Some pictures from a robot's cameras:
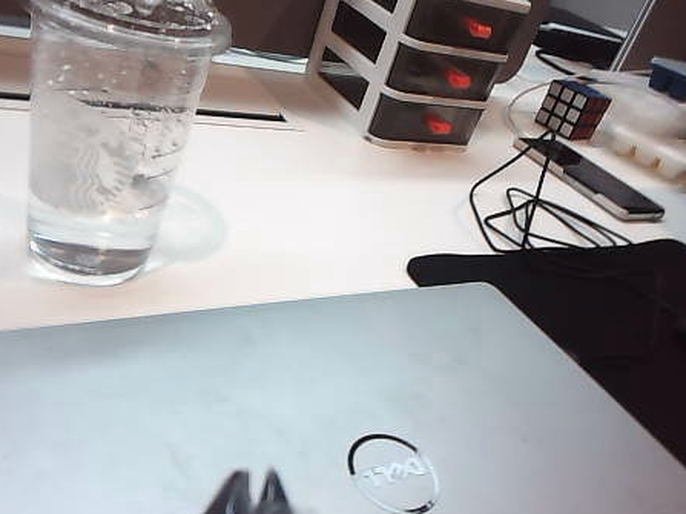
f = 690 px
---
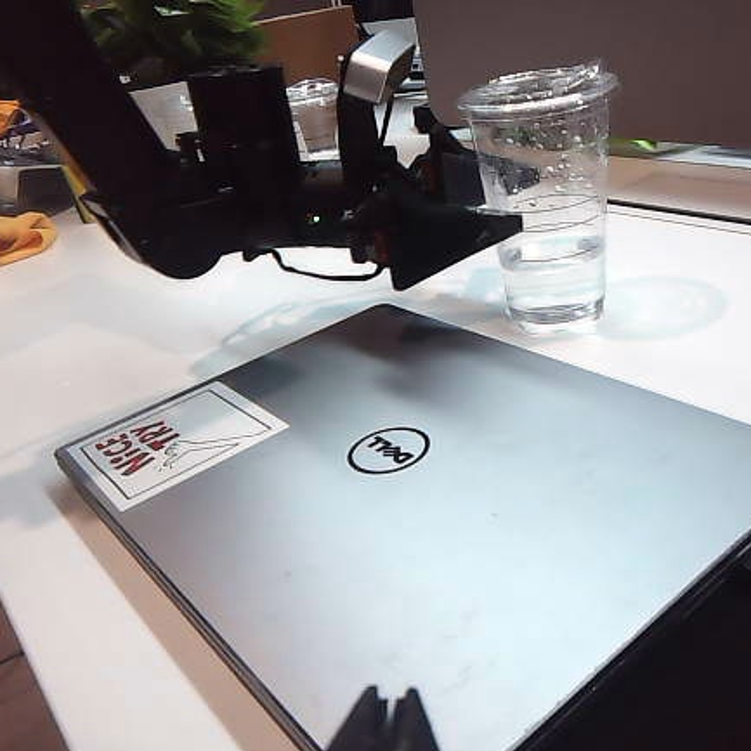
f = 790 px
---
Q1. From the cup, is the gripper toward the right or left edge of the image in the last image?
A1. left

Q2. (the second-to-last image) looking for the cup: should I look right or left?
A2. left

